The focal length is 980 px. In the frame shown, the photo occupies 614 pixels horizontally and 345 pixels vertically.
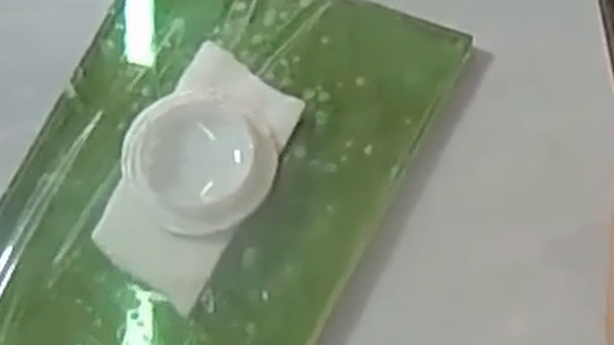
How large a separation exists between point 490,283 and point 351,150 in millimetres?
35

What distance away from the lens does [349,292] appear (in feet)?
0.58

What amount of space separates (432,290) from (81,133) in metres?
0.07

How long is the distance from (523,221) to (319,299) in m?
0.04

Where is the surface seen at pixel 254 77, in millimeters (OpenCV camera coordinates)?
(-10, -18, 190)

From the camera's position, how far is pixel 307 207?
0.597 ft

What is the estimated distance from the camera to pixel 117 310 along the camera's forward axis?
17.6 cm

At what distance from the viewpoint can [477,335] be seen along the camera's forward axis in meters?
0.17

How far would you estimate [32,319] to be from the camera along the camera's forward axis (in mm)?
175

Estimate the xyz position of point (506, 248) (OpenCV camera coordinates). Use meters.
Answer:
(0.036, 0.014, 0.181)

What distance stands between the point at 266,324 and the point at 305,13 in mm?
63

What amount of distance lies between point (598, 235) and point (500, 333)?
0.03 m

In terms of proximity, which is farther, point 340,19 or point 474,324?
point 340,19

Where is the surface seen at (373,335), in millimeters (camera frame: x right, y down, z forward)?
(12, 29, 175)

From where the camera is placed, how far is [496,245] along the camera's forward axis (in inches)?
7.14

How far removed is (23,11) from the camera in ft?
0.68

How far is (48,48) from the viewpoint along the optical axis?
20.2cm

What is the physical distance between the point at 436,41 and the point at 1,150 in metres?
0.09

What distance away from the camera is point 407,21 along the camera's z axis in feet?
0.65
